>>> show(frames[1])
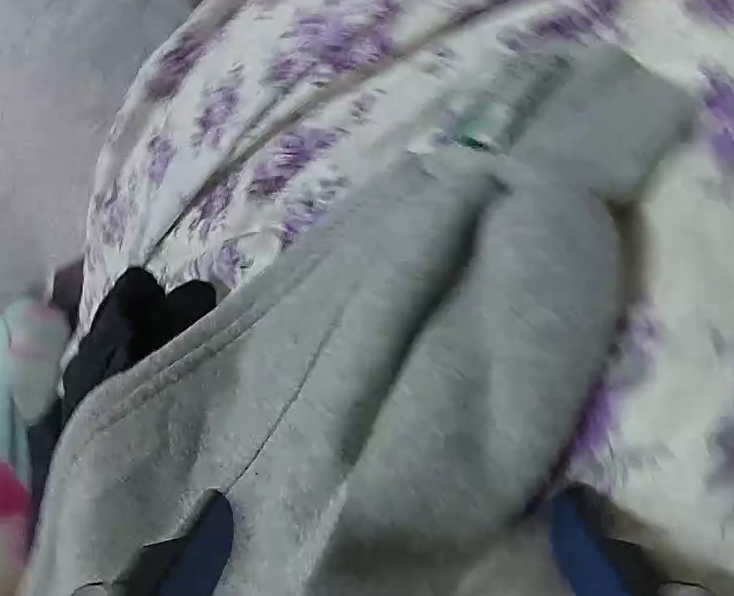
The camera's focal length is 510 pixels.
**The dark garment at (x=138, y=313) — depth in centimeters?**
25.3

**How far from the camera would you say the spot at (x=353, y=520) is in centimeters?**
10.4

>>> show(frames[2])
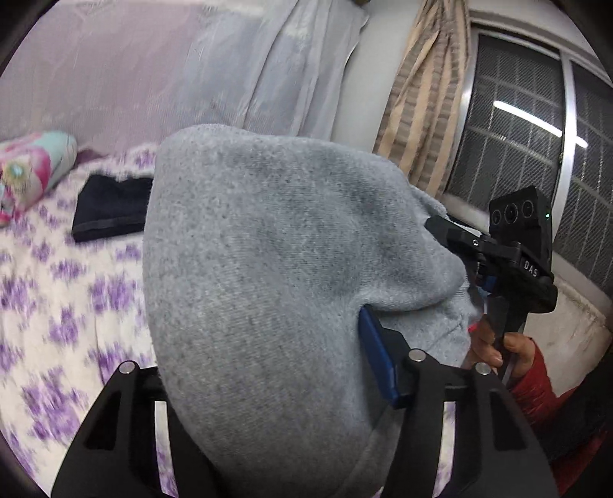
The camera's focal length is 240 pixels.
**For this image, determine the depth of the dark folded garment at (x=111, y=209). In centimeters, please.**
30.5

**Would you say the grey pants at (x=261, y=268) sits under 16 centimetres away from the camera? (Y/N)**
Y

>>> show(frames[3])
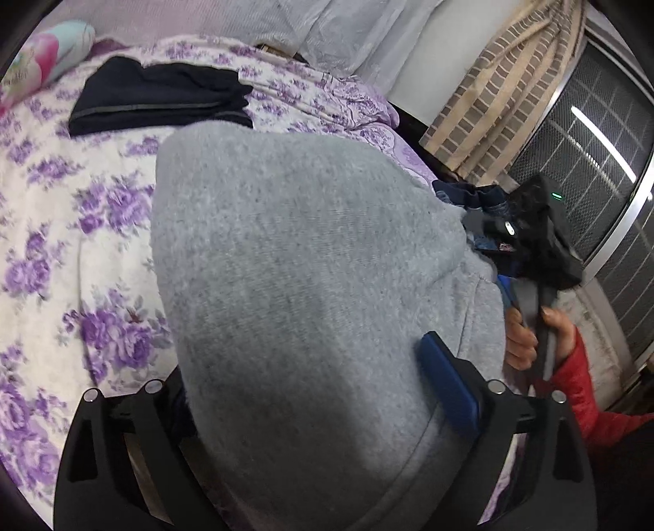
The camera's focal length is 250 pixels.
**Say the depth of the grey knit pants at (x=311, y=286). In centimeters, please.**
9.8

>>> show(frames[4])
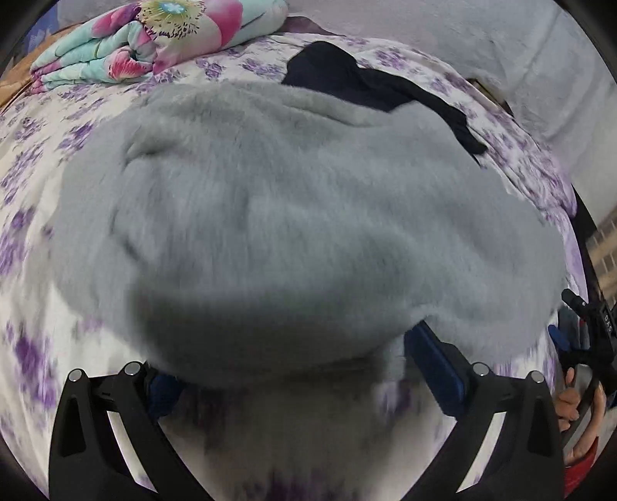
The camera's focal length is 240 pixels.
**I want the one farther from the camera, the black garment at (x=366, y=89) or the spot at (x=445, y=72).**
spot at (x=445, y=72)

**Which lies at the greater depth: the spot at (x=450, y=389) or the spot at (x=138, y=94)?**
spot at (x=138, y=94)

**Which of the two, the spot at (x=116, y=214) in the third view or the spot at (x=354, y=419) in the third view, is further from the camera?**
spot at (x=116, y=214) in the third view

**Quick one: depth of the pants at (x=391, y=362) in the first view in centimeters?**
12.2

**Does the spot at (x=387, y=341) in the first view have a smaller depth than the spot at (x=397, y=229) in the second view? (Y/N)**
N

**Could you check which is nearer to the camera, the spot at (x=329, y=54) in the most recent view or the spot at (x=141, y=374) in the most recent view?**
spot at (x=141, y=374) in the most recent view

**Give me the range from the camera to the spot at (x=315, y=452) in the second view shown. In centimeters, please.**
5.9

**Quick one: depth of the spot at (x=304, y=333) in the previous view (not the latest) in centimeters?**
8.7

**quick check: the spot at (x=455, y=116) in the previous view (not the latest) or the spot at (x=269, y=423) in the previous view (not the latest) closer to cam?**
spot at (x=269, y=423) in the previous view (not the latest)

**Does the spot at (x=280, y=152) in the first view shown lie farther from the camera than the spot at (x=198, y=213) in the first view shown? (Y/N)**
N

